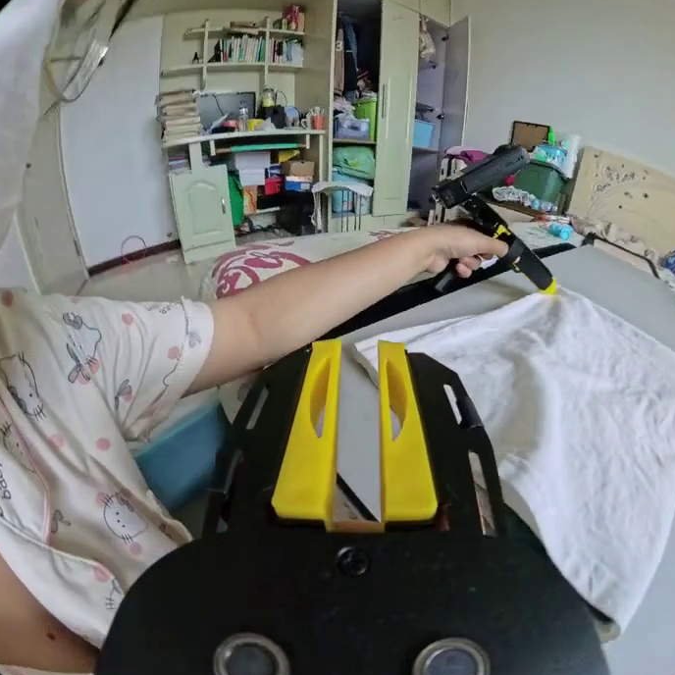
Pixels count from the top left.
Input: Which is further off, the spot at (x=389, y=113) or the spot at (x=535, y=139)? Format: JSON
Output: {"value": "spot at (x=389, y=113)"}
Input: The spot at (x=384, y=157): less than 1 meter from camera? Format: JSON
Output: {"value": false}
Input: If you measured from the camera, would the spot at (x=120, y=274) or the spot at (x=166, y=134) be closer? Format: JSON
Output: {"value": "spot at (x=166, y=134)"}
Input: Estimate depth: the spot at (x=493, y=314). Answer in m. No need to be exact. Format: JSON
Output: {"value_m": 0.3}
Input: If I'm looking through this camera, how far away is the spot at (x=166, y=260), in m? No need to be exact. Format: JSON
Output: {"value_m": 2.2}
Input: What distance is there between the spot at (x=493, y=314) and the spot at (x=120, y=274), in m? No need to be exact. Format: JSON
Output: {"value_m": 2.7}
Input: what's the real distance the spot at (x=535, y=139) to the spot at (x=166, y=260)
Answer in m. No need to be exact. Format: JSON
Output: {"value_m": 3.3}
